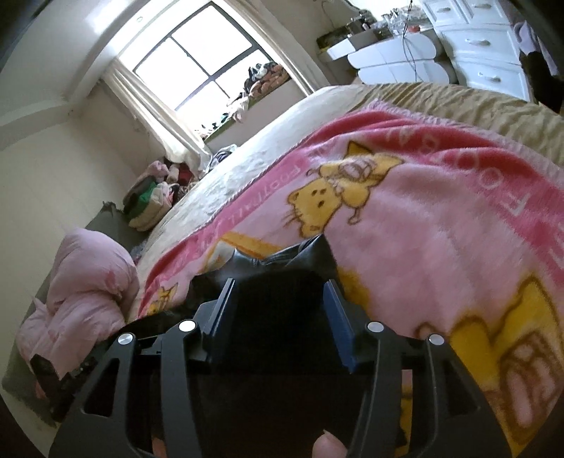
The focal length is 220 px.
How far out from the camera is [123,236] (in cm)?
168.0

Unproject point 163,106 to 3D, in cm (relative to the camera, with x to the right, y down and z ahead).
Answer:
(-145.0, -154.3, 206.0)

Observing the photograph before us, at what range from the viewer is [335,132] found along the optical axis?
1.596 feet

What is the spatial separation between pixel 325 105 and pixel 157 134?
7.230ft

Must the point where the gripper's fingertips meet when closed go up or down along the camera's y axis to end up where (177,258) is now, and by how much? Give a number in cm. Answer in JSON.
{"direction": "down", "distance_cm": 5.7}

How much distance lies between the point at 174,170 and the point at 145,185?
447mm

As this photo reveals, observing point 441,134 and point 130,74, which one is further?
point 130,74

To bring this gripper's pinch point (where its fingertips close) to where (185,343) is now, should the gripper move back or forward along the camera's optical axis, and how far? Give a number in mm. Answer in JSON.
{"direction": "back", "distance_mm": 63}

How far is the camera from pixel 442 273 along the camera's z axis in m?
0.148

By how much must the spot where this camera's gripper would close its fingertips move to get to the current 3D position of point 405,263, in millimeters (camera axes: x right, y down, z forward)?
(120, -5, 54)

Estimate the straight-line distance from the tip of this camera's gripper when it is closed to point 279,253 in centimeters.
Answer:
18.9

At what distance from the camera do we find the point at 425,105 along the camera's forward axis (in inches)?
13.37

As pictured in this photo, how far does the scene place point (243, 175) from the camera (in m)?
0.852

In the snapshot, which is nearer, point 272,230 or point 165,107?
point 272,230

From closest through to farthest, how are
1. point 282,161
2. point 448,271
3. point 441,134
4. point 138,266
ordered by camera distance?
point 448,271, point 441,134, point 282,161, point 138,266

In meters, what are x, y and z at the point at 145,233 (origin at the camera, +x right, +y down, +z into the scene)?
(-1.393, 0.021, 1.926)

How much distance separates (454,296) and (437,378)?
4.82 inches

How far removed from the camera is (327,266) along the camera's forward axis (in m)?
0.207

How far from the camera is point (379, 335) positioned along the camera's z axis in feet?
0.229

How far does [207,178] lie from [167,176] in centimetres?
95.7

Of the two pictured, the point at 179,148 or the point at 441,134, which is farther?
the point at 179,148

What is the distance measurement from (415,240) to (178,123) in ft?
9.119

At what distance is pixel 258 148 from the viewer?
1026mm

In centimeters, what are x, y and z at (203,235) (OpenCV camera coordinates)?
(-24.7, 1.2, 66.4)

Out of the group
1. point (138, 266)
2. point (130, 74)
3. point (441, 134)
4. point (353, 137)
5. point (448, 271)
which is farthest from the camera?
point (130, 74)

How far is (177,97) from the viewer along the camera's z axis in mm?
2533

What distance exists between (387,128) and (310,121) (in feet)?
1.793
